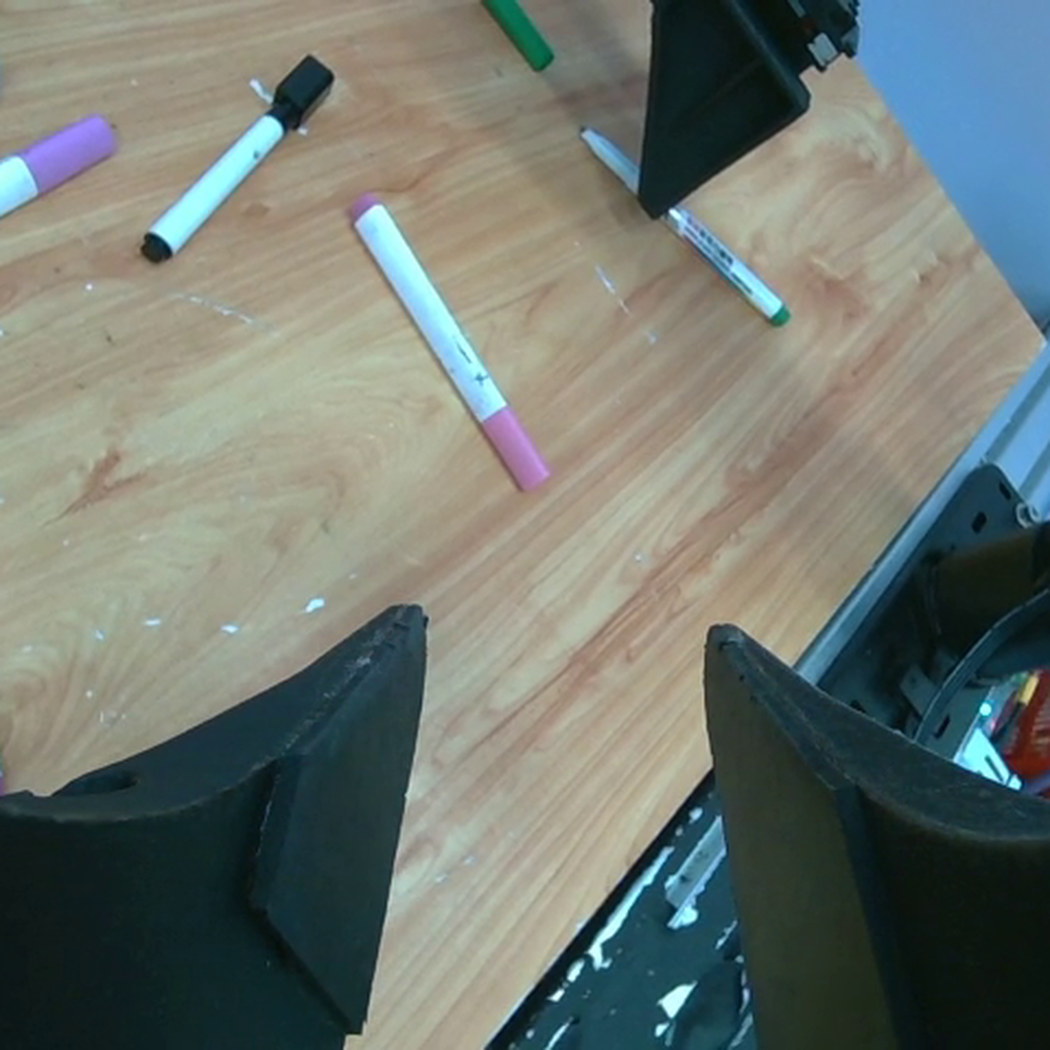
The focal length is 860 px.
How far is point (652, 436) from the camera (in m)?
0.357
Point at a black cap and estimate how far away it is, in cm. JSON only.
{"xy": [307, 82], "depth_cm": 30.7}
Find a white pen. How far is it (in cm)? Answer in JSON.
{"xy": [692, 230], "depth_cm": 39.4}
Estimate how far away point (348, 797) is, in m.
0.099
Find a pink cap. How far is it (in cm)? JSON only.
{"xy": [84, 143], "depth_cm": 26.3}
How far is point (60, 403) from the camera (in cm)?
24.7
